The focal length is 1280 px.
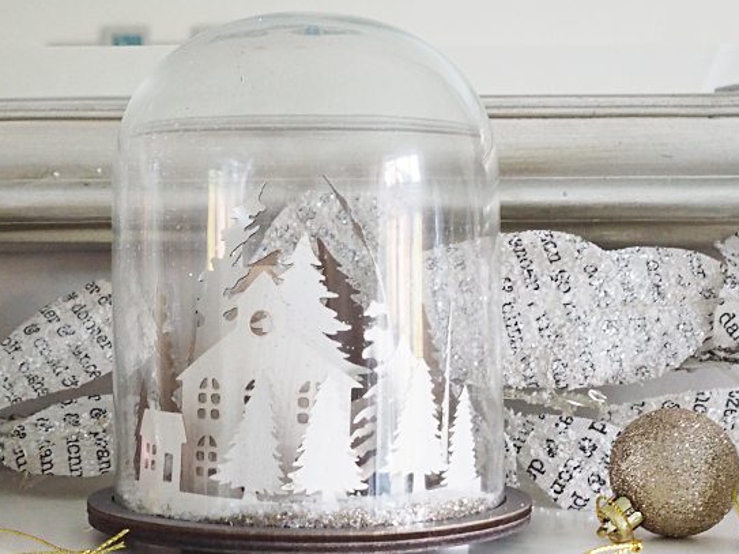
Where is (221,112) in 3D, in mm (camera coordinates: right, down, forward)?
(-65, -72, 558)

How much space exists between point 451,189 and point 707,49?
20 centimetres

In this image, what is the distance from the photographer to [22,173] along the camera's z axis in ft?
2.16

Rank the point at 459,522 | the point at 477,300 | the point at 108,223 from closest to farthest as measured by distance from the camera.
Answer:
the point at 459,522, the point at 477,300, the point at 108,223

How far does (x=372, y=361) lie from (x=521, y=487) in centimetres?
15

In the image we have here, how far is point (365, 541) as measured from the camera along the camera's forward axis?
0.45m

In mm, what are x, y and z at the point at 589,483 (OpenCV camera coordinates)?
(99, 93, 583)

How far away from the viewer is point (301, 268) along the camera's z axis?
481 millimetres

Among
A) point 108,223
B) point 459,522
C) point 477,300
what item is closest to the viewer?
point 459,522

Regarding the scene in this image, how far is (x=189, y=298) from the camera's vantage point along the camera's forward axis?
530 millimetres

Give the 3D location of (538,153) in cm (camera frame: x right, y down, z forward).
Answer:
(9, -6, 68)

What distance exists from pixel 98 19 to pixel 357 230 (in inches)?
8.7

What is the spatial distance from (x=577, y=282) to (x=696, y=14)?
17cm

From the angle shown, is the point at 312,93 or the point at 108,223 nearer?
the point at 312,93

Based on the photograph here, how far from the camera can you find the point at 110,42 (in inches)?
26.1

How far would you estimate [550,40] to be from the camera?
2.22 feet

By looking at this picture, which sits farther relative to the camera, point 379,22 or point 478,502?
point 379,22

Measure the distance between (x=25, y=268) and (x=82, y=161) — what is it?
0.07m

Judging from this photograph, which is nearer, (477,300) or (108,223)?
(477,300)

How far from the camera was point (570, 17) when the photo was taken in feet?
2.22

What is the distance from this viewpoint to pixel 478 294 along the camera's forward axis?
1.86ft

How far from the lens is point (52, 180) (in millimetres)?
661

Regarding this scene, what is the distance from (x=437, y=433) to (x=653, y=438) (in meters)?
0.09
